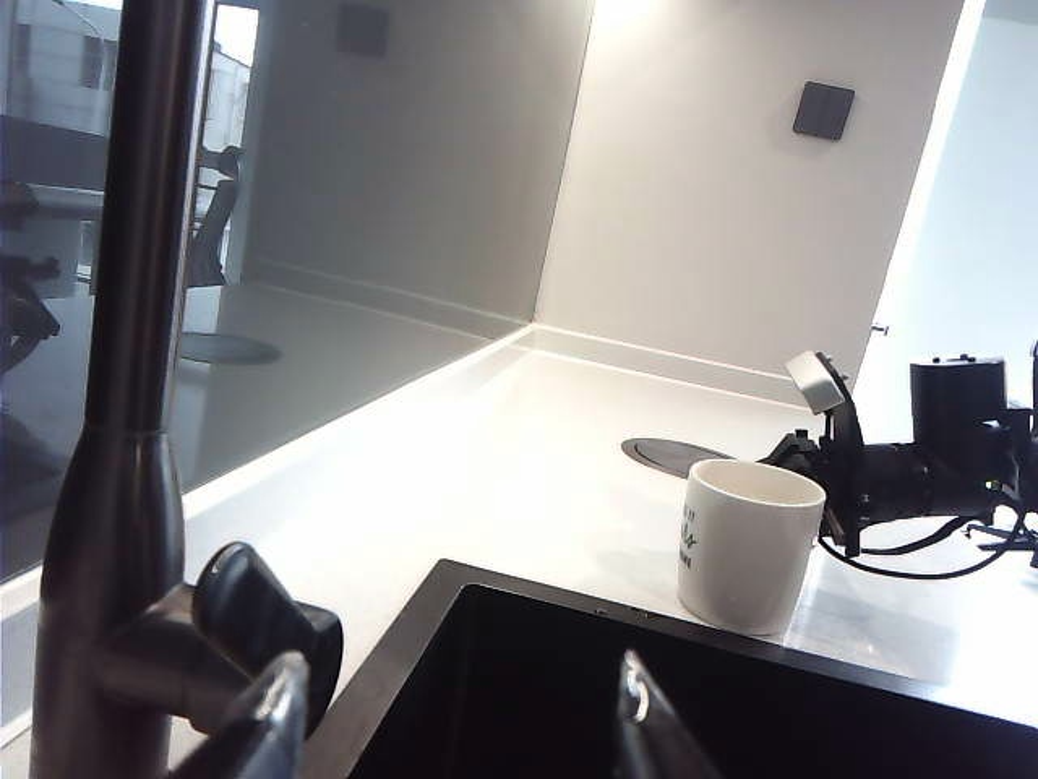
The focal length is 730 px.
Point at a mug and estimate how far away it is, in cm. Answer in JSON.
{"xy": [751, 520], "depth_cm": 46.3}
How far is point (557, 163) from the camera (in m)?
1.29
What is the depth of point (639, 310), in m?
1.39
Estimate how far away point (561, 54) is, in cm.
115.3
